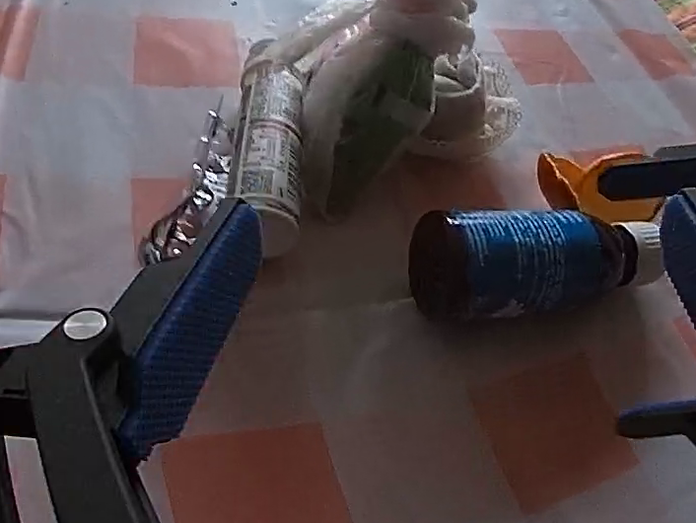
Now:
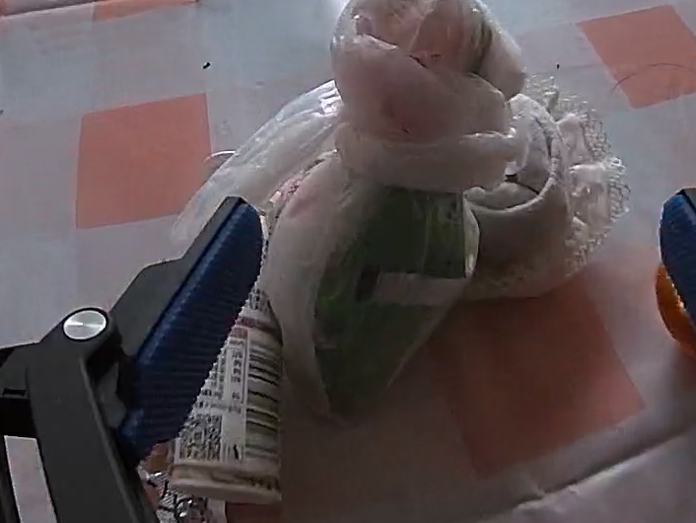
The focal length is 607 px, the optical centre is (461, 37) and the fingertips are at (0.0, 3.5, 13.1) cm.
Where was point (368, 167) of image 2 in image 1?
[391, 26]
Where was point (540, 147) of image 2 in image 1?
[472, 65]
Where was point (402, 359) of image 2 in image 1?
[384, 165]
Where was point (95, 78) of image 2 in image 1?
out of view
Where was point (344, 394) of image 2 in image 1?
[347, 181]
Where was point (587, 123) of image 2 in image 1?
[497, 74]
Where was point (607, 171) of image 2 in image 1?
[508, 103]
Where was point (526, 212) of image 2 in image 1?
[460, 99]
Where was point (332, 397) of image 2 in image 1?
[333, 189]
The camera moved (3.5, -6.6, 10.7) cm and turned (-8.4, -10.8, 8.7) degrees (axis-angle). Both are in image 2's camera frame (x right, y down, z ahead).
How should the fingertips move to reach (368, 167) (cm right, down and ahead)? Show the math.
In image 1: (391, 26)
Lens distortion: small
Without the rotation = (391, 26) rotated by (8.4, 10.8, -8.7) degrees = (498, -61)
Disparity in y = -61 - 167 = -228 px
Pixels from centre = -61 - 37 = -98 px
Depth = (focal length * move down - pixels from centre * move ahead) / disparity = (607 * (-6.6) - (-98) * 10.7) / (-228) = (-4006.2 - (-1048.6)) / (-228) = -2957.6 / (-228) = 13.0 cm
Right of the camera = (x - centre x) * depth / focal length = (368 - 461) * 13.0 / 607 = -2.0 cm
Down from the camera = (y - centre y) * depth / focal length = (167 - 37) * 13.0 / 607 = 2.8 cm
Offset = (right, down, depth) - fingertips = (-2.0, 2.8, 13.0) - (0.0, 3.5, 13.1) = (-2.0, -0.7, -0.1) cm
Would the fingertips close on that exact spot? maybe
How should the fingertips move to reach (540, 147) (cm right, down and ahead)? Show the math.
In image 1: (472, 65)
Lens distortion: small
Without the rotation = (472, 65) rotated by (8.4, 10.8, -8.7) degrees = (586, -35)
Disparity in y = -35 - 147 = -182 px
Pixels from centre = -35 - 37 = -72 px
Depth = (focal length * move down - pixels from centre * move ahead) / disparity = (607 * (-6.6) - (-72) * 10.7) / (-182) = (-4006.2 - (-770.4)) / (-182) = -3235.8 / (-182) = 17.8 cm
Right of the camera = (x - centre x) * depth / focal length = (540 - 461) * 17.8 / 607 = 2.3 cm
Down from the camera = (y - centre y) * depth / focal length = (147 - 37) * 17.8 / 607 = 3.2 cm
Offset = (right, down, depth) - fingertips = (2.3, 3.2, 17.8) - (0.0, 3.5, 13.1) = (2.3, -0.3, 4.7) cm
Would the fingertips close on that exact spot? no
